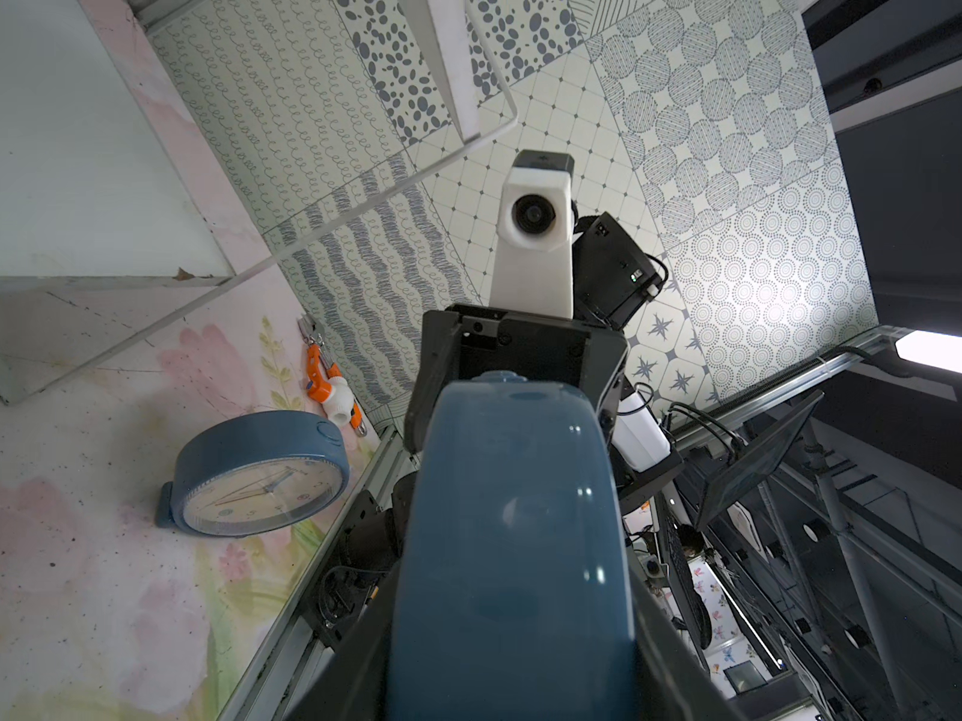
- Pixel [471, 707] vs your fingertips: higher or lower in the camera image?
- Lower
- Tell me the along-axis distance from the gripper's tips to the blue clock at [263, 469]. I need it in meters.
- 0.168 meters
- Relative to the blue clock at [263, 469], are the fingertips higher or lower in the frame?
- Lower
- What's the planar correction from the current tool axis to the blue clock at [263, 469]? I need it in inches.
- Left by 7.2 inches / down by 4.7 inches
